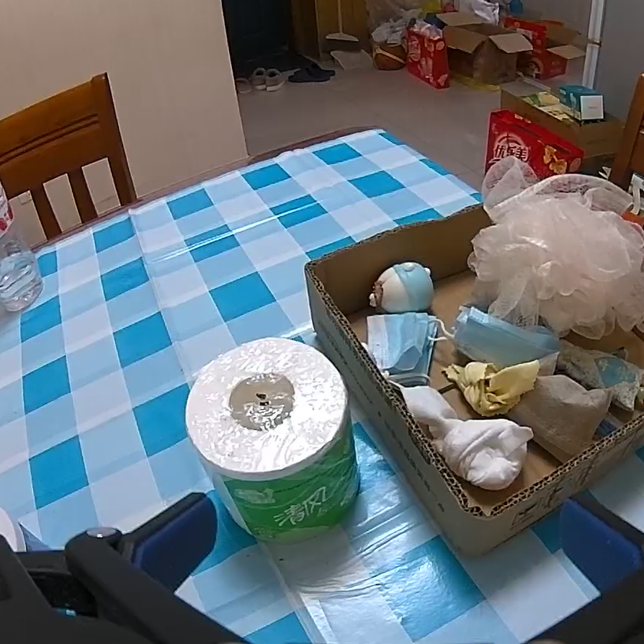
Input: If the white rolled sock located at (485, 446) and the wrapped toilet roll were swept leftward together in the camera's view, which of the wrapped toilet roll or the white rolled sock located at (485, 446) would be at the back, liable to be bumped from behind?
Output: The white rolled sock
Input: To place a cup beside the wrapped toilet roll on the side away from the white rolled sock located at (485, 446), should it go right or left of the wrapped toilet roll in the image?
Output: Left
